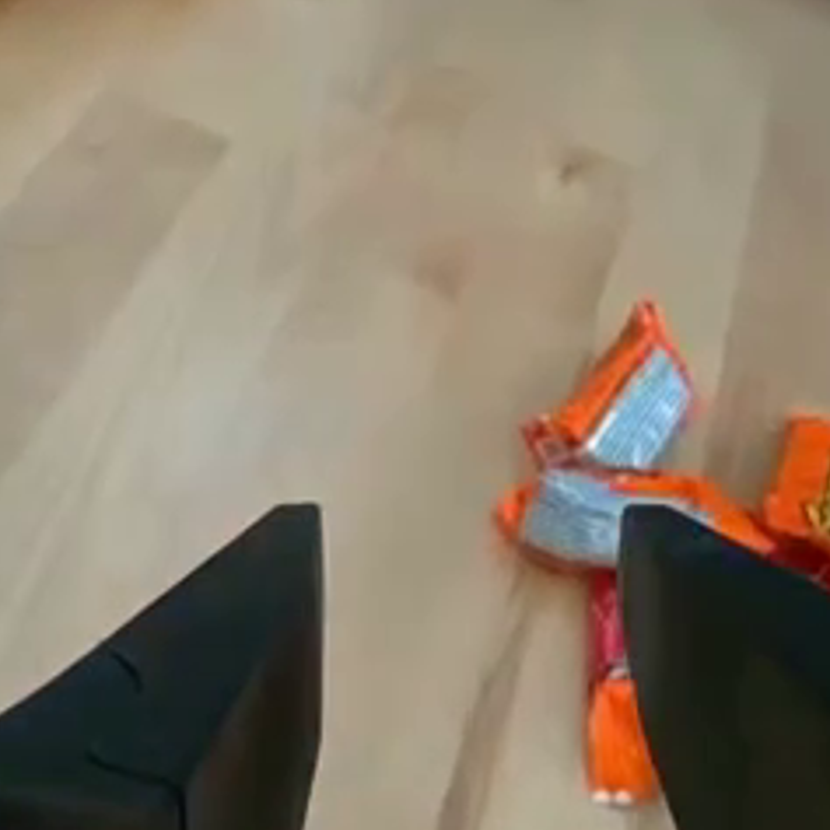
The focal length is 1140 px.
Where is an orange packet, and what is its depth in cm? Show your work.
Pixel: (618, 422)
Edge pixels: (587, 374), (667, 448)
Size in the image = sqrt((667 - 587)**2 + (448 - 374)**2) = 109 px
Real size ~ 3.4 cm
Distance = focal length * real size / size in the image = 1140 * 3.4 / 109 = 35.6 cm
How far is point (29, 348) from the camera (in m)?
0.332
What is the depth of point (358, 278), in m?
0.380
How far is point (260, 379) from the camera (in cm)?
34.7
